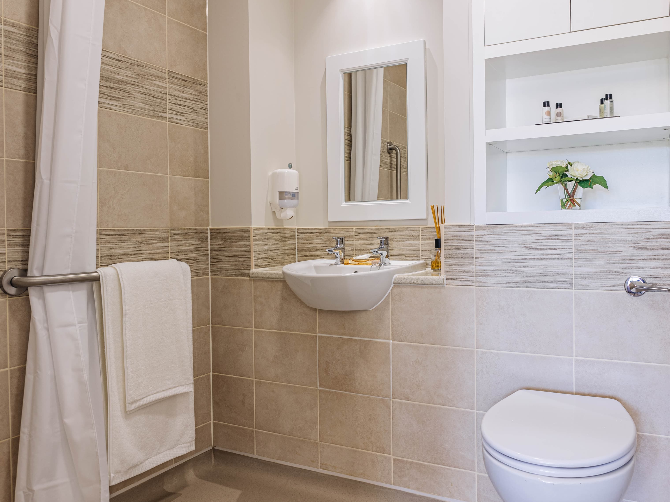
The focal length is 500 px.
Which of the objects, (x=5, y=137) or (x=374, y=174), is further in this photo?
(x=374, y=174)

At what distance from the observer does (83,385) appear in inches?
63.5

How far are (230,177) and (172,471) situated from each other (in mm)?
1252

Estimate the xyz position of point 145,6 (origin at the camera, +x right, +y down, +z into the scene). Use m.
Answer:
(-0.74, -0.96, 2.00)

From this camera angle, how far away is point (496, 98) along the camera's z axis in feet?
5.94

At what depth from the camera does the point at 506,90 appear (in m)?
1.88

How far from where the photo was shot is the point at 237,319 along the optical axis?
87.8 inches

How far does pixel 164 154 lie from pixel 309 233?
2.36 ft

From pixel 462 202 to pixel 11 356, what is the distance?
1518 mm

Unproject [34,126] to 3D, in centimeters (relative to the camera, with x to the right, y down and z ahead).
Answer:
(-94, -39, 164)

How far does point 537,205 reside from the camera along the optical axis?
1833 mm

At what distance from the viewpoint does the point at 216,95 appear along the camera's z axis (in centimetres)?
228

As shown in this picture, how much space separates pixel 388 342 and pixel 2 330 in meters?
1.23

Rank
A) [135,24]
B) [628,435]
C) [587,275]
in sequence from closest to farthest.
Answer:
[628,435] → [587,275] → [135,24]

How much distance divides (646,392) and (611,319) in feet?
0.78

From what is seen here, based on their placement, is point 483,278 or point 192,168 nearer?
point 483,278

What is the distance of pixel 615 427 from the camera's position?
128 cm

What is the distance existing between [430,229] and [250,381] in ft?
3.31

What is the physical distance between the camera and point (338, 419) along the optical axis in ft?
6.55

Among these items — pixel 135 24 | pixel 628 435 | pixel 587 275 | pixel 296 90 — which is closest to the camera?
pixel 628 435

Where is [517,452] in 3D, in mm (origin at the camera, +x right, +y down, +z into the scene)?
(430, 474, 1168)

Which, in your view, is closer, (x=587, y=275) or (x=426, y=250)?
(x=587, y=275)

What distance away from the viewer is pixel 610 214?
4.98 ft
